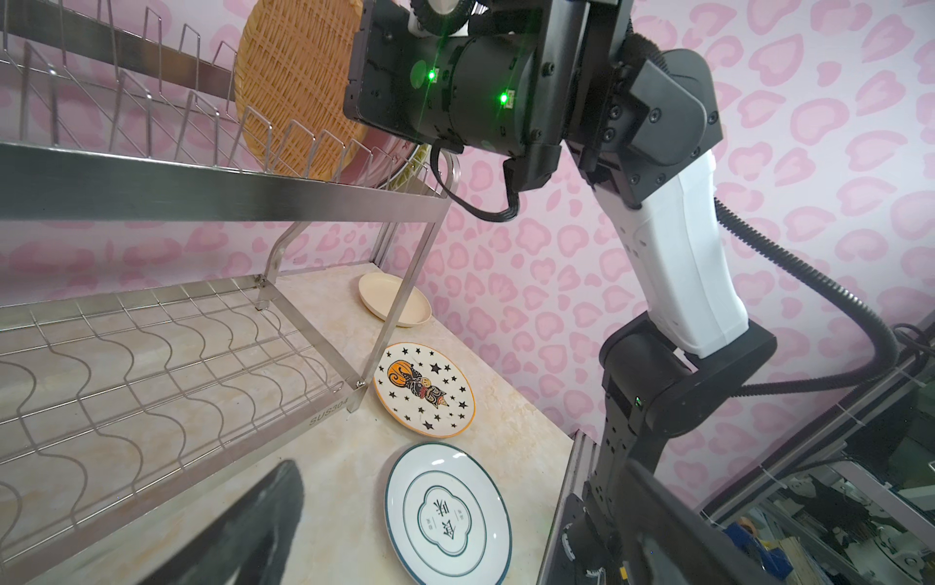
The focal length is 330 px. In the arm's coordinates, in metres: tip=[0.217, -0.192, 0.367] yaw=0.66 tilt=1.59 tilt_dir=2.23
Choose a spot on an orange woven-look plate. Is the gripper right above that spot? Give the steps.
Orange woven-look plate: pixel (297, 41)
Spot straight below the gripper: below the image
Gap right in the image ≈ -0.206 m
Gap up in the image ≈ 0.336 m
Image right, in the arm's axes = (cos(yaw), sin(yaw)) = (cos(0.66), sin(0.66)) = (0.790, 0.613)
Image up, in the arm's axes = (-sin(yaw), cos(yaw)) = (-0.613, 0.790)
Move = gap right × image right + gap up × image up = -0.206 × (0.790, 0.613) + 0.336 × (-0.613, 0.790) = (-0.369, 0.139) m
New position = tip + move = (0.217, -0.192) + (-0.369, 0.139) = (-0.152, -0.053) m
Distance to move = √((-0.369)² + 0.139²) = 0.394 m
Lined up (within 0.02 m)? 0.394 ≥ 0.02, so no
